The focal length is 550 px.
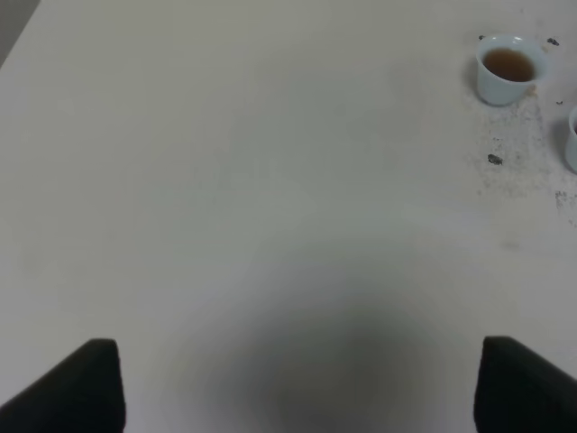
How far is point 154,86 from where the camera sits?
46.4cm

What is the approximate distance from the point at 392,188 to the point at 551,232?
118 millimetres

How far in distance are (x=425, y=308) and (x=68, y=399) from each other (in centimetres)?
30.3

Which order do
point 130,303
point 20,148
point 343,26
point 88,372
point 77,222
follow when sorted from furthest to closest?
1. point 343,26
2. point 20,148
3. point 77,222
4. point 130,303
5. point 88,372

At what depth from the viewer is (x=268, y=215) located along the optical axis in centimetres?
40.2

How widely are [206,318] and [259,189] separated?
0.109m

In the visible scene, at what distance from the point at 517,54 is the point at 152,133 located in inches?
11.88

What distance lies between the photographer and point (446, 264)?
0.386 meters

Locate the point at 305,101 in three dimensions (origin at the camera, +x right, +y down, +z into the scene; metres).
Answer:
(0.010, -0.100, 0.464)

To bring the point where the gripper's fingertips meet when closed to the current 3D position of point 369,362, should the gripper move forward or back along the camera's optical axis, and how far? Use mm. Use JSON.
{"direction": "forward", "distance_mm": 223}

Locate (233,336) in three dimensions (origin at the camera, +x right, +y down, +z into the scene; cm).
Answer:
(-3.8, 7.5, 35.2)

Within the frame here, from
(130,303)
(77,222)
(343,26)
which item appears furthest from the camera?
(343,26)

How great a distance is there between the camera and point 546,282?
1.250ft

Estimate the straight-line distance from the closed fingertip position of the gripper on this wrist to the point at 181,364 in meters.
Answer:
0.236

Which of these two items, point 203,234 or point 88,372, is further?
point 203,234

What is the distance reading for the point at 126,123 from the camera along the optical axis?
441mm

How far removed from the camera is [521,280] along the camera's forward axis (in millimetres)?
381

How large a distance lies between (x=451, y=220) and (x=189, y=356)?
0.690 ft

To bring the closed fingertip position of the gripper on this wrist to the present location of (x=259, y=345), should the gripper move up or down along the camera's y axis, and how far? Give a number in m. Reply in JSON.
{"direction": "down", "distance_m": 0.050}

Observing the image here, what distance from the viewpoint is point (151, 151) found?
42.8cm

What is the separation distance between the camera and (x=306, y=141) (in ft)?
1.448

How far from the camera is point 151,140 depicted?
0.434 metres

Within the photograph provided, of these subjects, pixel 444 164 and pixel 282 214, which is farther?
pixel 444 164

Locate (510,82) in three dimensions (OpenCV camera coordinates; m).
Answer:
(0.170, -0.107, 0.431)

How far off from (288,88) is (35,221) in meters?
0.226

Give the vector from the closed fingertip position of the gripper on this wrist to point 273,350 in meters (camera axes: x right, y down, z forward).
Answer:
(-0.016, 0.053, 0.225)
